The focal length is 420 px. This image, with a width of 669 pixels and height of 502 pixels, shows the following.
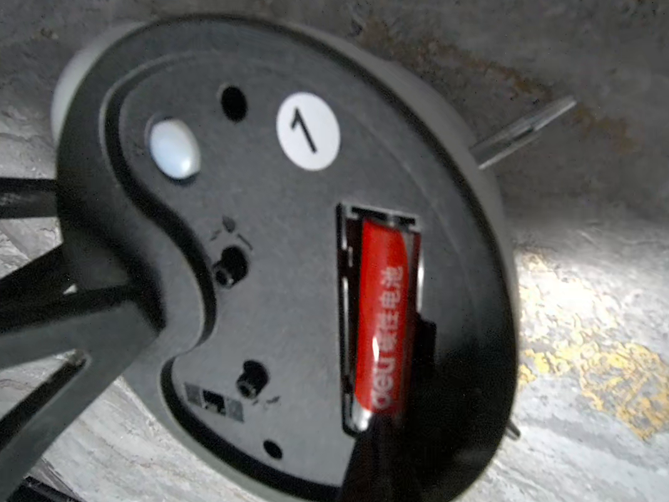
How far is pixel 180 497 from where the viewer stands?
0.278 meters

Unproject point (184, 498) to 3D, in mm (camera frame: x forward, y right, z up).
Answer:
(277, -87, -137)

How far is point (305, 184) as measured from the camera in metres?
0.084

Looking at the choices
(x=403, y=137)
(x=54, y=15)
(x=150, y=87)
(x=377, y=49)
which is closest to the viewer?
(x=403, y=137)

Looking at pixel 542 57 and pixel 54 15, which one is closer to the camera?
pixel 542 57

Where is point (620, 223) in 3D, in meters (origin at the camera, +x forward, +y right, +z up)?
(0.102, 0.076, 0.007)

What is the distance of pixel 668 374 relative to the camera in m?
0.112

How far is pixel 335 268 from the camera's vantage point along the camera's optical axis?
0.089m

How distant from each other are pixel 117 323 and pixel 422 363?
0.078 meters

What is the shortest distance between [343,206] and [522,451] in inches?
4.57

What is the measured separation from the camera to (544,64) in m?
0.096

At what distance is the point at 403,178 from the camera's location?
0.242 ft

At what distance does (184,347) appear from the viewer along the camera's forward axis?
0.119 meters

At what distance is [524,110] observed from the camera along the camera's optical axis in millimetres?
102

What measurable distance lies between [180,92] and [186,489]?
24.7 cm

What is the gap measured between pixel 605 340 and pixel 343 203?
9.1 centimetres

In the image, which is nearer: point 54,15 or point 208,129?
point 208,129

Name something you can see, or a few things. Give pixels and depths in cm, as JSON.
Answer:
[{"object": "small red cylindrical battery", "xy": [384, 321], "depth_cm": 8.6}, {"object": "white knob", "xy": [174, 149], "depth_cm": 9.6}]
